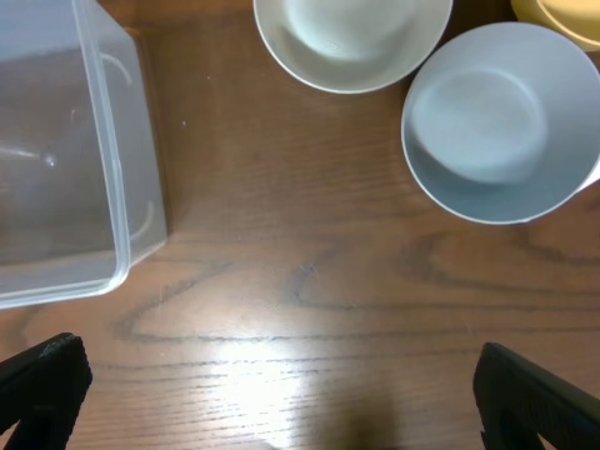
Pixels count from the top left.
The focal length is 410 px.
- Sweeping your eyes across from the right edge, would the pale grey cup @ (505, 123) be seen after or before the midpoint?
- Before.
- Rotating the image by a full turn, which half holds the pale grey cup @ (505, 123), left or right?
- Right.
